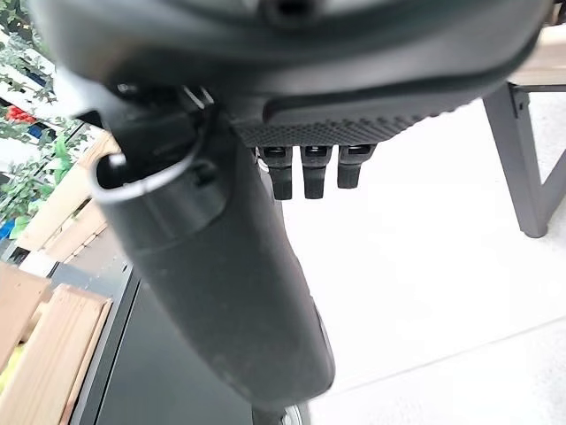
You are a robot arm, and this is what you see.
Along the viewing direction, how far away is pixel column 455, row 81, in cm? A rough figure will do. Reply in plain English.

The estimated depth of pixel column 455, row 81 from the camera is 5 cm.

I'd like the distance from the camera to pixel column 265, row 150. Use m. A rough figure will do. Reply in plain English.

Looking through the camera, pixel column 265, row 150 is about 0.10 m away.

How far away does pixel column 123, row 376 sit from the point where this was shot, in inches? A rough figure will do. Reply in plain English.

Pixel column 123, row 376 lies at roughly 13 in from the camera.

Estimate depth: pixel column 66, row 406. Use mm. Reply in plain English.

Relative to the camera, pixel column 66, row 406 sits at a depth of 303 mm.

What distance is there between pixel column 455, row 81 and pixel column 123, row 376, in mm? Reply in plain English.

The distance of pixel column 455, row 81 from pixel column 123, row 376 is about 439 mm.

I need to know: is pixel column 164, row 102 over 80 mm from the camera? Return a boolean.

False

